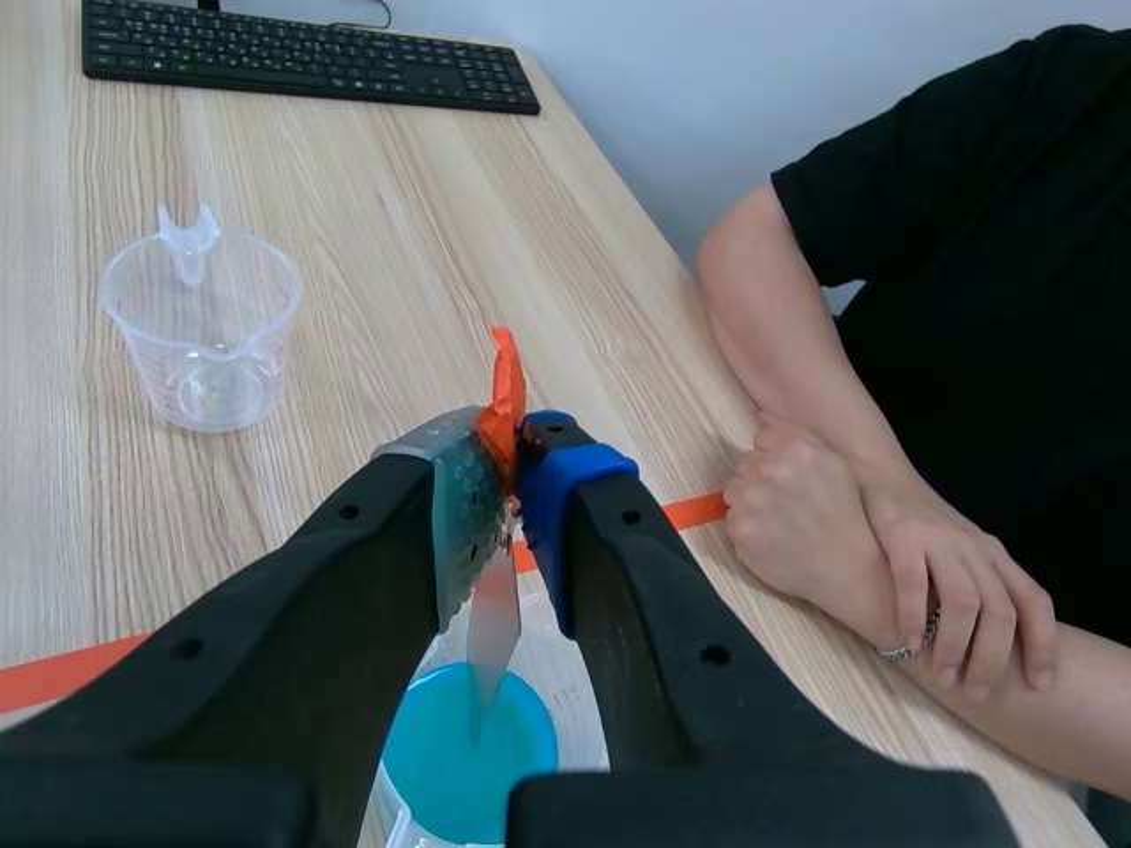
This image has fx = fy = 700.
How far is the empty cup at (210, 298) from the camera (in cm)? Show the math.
Physical size ≈ 10.5 cm
Endpoints: (150, 400), (249, 235)
Size in the image = √((249 - 150)² + (400 - 235)²) = 192 px
Depth = focal length · physical size / size in the image = 700 · 10.5 / 192 = 38.3 cm
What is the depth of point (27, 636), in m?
0.308
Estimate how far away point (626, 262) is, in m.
0.623
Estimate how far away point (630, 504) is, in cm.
9.4
